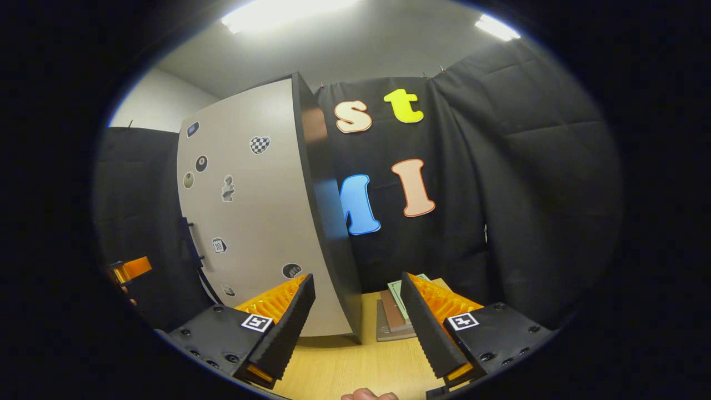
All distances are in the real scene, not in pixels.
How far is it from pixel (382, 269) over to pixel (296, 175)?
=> around 27 in
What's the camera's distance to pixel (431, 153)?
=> around 32 in
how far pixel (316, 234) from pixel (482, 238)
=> around 30 in
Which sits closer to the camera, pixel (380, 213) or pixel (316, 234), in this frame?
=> pixel (316, 234)
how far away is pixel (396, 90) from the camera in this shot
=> around 34 in
